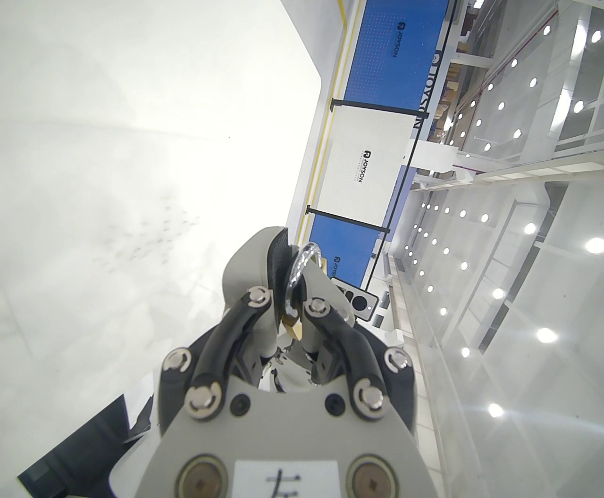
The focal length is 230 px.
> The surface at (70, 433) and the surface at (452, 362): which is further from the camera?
The surface at (452, 362)
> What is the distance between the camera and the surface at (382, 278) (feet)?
27.1 ft
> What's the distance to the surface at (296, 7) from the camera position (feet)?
4.7 ft
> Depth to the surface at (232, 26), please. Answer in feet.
0.9 ft
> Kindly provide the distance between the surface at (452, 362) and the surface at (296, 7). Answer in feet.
29.1 ft
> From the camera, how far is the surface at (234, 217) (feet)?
1.4 ft
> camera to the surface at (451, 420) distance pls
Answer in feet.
20.0 ft
